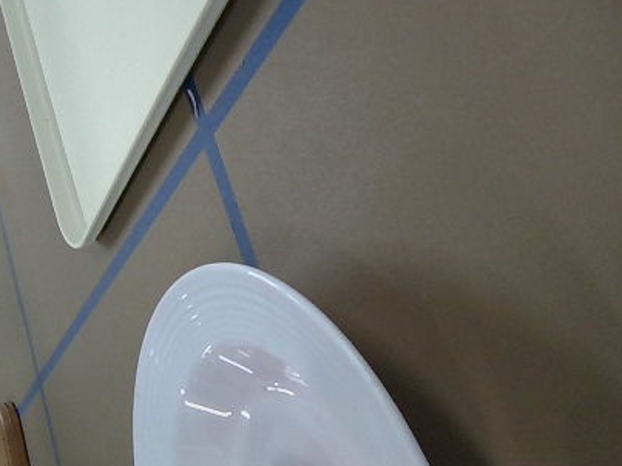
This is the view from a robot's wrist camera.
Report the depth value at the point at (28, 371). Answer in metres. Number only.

0.653

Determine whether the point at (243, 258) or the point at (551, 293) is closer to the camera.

point at (551, 293)

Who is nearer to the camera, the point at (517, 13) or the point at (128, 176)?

point at (517, 13)

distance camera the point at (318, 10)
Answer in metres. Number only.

0.247

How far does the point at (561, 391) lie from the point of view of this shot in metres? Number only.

0.183

